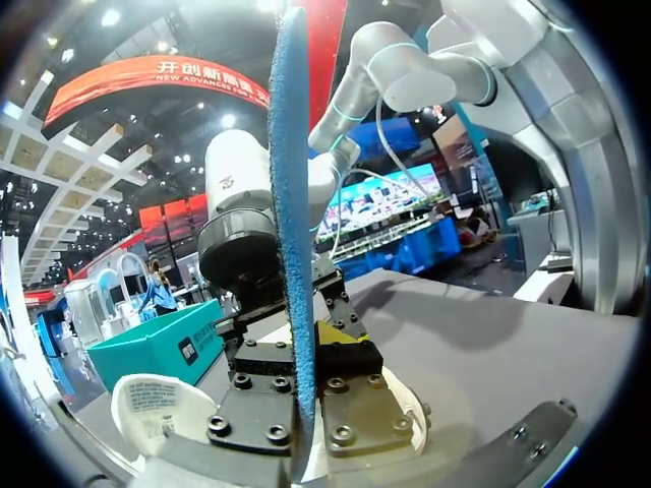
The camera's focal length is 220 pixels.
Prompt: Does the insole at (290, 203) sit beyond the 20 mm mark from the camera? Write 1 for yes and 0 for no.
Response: 1

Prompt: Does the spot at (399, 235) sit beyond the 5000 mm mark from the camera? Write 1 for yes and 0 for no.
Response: 0

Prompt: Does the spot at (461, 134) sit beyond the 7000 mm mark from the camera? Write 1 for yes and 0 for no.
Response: 0

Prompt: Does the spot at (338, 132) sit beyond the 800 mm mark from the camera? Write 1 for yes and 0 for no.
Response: 0

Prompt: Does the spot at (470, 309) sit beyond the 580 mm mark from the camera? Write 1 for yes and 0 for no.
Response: 0

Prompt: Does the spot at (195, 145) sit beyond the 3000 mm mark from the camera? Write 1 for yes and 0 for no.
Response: 1

